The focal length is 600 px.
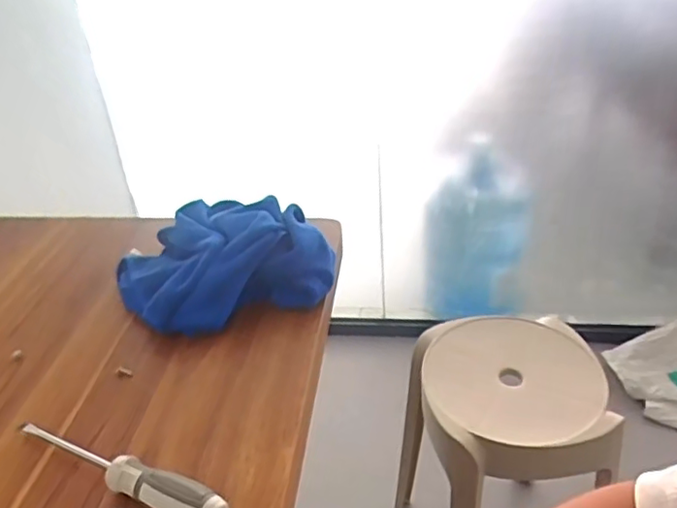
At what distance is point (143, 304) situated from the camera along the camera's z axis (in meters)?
0.56

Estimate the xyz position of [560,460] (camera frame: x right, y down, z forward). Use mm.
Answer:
(276, 256, 755)

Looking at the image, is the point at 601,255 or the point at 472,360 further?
the point at 601,255

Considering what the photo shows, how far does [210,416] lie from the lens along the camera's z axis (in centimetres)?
45.8

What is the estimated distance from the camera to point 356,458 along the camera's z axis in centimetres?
122.9

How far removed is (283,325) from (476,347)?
1.437 feet

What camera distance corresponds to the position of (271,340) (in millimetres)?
525

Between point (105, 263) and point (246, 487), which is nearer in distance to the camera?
point (246, 487)

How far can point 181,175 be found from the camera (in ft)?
5.29

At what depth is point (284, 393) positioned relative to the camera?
0.47 meters

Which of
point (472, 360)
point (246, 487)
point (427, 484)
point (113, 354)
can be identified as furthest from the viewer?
point (427, 484)

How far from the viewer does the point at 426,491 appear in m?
1.16

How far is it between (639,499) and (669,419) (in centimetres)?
113.6

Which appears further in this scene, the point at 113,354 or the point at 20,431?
the point at 113,354

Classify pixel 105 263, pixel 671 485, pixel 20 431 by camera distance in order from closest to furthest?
1. pixel 671 485
2. pixel 20 431
3. pixel 105 263

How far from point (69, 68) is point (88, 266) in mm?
951

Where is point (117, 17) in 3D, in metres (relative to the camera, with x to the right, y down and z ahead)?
(-0.476, -0.509, 1.275)

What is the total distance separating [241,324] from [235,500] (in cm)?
17.7

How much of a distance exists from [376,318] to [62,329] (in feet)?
3.69

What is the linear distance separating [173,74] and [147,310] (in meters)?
0.95

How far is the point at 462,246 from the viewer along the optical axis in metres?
1.41

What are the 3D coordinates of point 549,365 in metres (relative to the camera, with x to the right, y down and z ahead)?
(0.300, 0.158, 0.859)

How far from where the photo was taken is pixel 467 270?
4.742ft
